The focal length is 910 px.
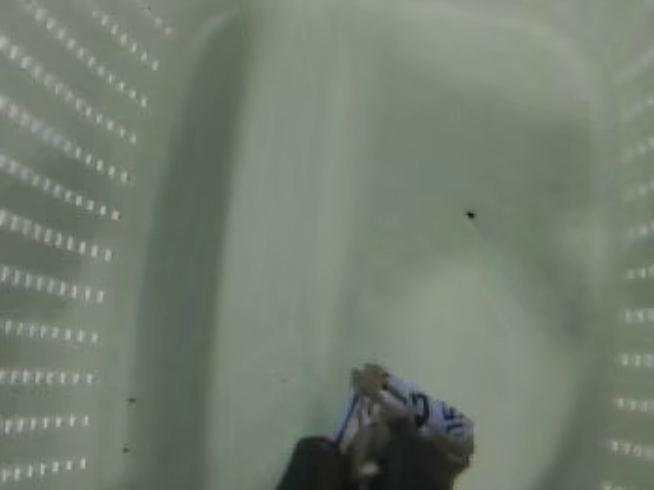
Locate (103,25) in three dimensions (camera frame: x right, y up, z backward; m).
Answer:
(-0.054, 0.053, -0.226)

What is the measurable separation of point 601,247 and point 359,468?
0.479 ft

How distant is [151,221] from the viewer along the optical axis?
25.0 cm

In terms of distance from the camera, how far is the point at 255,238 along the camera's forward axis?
0.817 feet

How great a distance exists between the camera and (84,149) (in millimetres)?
228

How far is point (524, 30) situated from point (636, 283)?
77mm

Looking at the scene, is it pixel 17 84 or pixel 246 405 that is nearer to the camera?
pixel 17 84

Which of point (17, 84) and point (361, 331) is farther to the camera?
point (361, 331)

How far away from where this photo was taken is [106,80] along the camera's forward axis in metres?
0.232

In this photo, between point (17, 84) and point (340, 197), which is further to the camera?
point (340, 197)

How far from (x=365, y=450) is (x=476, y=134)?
5.91 inches

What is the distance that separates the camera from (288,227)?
249 mm

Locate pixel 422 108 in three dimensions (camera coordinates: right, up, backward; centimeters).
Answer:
(2.6, 3.7, -25.1)

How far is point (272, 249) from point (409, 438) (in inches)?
5.46

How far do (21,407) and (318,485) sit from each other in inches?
5.08

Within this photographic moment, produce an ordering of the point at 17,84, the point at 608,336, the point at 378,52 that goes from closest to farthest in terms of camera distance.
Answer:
1. the point at 17,84
2. the point at 608,336
3. the point at 378,52

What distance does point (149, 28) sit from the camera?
244 millimetres

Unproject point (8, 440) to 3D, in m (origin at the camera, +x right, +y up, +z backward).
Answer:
(-0.070, -0.043, -0.204)

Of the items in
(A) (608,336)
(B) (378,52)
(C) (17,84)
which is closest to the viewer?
(C) (17,84)

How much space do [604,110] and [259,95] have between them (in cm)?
9.4

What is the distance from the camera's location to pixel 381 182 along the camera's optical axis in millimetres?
248

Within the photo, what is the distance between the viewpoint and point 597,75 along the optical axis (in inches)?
9.63

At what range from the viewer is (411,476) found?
0.335 ft
